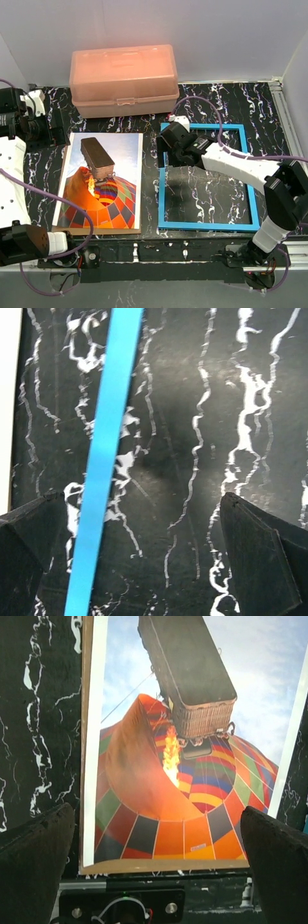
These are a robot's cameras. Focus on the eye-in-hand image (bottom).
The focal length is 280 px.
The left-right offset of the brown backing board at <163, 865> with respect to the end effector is 7 mm to the right.
